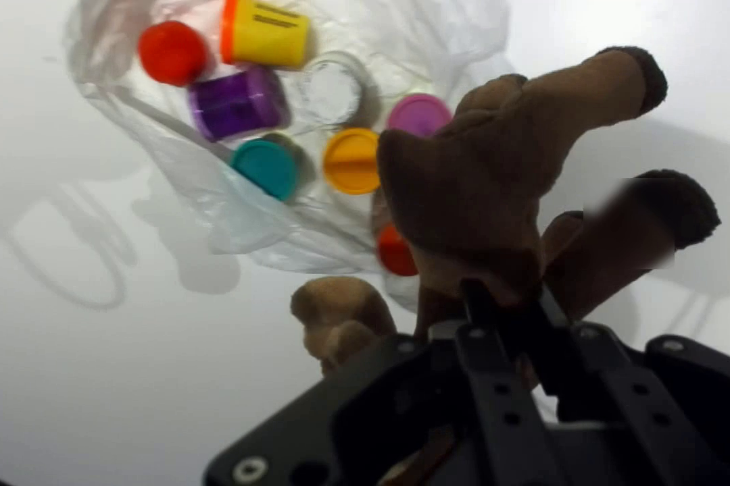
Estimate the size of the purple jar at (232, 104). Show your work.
True size ~ 6.7 cm
Endpoints: (192, 113), (282, 93)
Apparent size = sqrt((282 - 192)**2 + (113 - 93)**2) = 92 px
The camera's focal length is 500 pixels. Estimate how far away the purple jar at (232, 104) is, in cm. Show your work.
Distance from the camera = focal length * true size / apparent size = 500 * 6.7 / 92 = 36.4 cm
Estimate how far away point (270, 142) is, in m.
0.363
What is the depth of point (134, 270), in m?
0.462
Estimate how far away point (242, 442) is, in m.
0.090
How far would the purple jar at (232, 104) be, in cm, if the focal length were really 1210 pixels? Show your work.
Distance from the camera = focal length * true size / apparent size = 1210 * 6.7 / 92 = 88.1 cm
